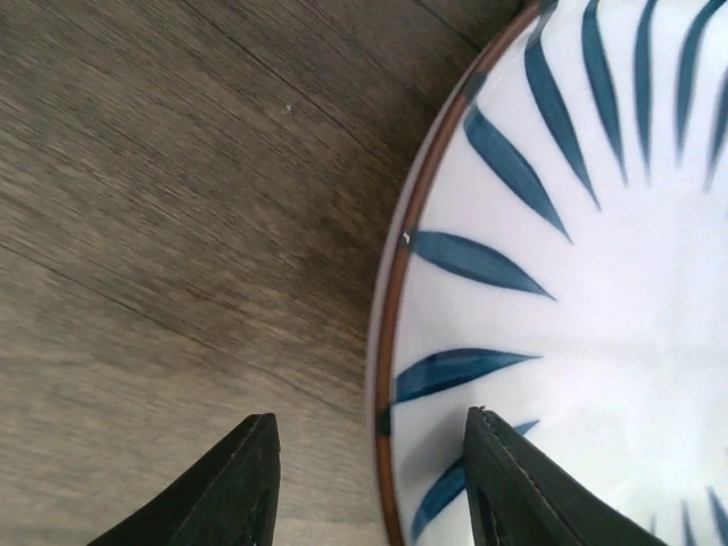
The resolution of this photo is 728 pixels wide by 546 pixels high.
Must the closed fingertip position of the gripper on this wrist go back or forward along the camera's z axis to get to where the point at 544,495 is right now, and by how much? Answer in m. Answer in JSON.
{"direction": "back", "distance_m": 0.036}

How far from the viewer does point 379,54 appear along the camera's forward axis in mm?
123

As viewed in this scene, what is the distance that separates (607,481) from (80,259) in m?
0.16

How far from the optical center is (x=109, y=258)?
10.7 centimetres

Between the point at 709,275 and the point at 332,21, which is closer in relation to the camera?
the point at 332,21

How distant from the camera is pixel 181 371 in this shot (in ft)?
0.38

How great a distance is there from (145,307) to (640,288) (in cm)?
14.9

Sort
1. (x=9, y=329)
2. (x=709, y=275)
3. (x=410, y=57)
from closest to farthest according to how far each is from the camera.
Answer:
(x=9, y=329) → (x=410, y=57) → (x=709, y=275)

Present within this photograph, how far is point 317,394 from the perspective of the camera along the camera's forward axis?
12.8cm

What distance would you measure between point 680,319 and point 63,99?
0.19 m

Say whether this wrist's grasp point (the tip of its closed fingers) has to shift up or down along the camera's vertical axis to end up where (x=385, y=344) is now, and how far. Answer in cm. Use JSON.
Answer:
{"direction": "up", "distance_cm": 2.1}

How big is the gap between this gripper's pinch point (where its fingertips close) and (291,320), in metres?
0.04

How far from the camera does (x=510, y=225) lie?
0.402 ft

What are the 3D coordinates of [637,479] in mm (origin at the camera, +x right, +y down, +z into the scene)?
(88, 66, 144)

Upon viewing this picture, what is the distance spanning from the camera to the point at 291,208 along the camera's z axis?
12.0 centimetres

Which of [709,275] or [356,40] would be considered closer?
[356,40]

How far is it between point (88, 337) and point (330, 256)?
64mm

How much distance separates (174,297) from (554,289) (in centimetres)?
10.6

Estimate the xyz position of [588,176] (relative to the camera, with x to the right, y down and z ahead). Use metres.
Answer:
(0.066, -0.030, 0.132)

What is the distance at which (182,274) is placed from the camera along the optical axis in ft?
0.37

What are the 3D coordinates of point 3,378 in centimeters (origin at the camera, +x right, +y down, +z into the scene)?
(-8.5, 2.4, 10.3)

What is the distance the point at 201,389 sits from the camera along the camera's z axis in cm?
11.8

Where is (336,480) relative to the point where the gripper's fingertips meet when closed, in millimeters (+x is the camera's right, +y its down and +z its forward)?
(-10, 26, 38)

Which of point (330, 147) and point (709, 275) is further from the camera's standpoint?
point (709, 275)

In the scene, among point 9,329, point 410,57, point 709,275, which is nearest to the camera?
point 9,329

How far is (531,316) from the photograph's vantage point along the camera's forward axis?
0.13m

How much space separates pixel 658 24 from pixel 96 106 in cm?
15.4
